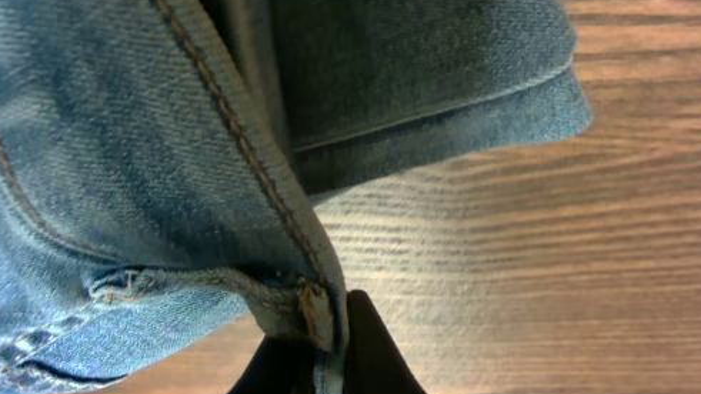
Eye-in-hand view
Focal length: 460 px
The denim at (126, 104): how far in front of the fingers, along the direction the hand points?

4.9 cm

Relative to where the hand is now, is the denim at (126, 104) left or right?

left

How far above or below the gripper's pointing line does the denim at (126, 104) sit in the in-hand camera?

2.8 cm up

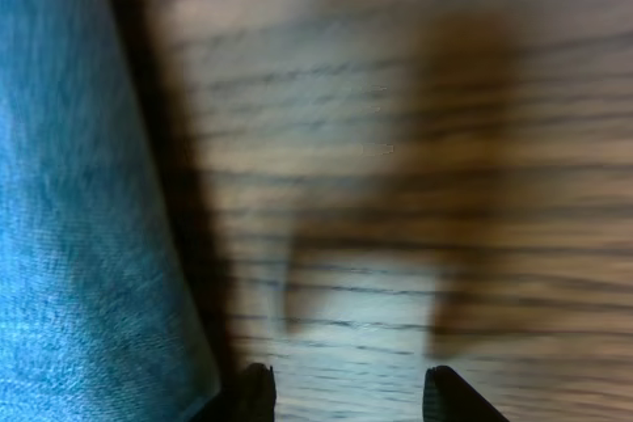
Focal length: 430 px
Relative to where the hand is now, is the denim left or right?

left

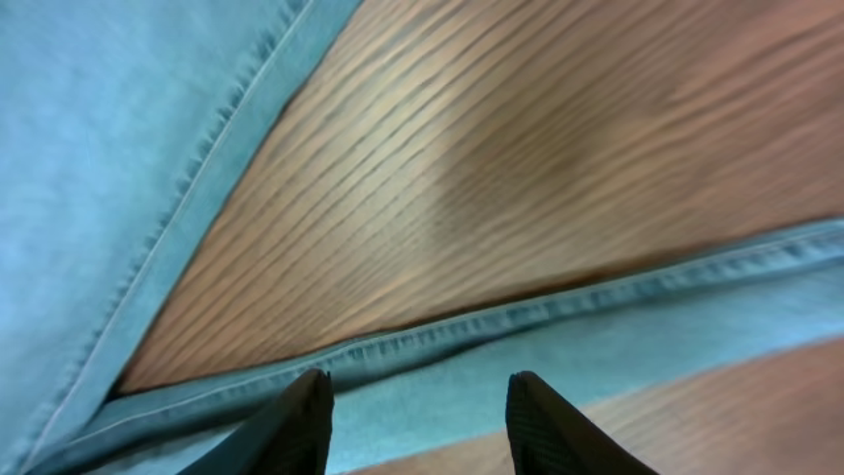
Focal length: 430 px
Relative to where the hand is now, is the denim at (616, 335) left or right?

right

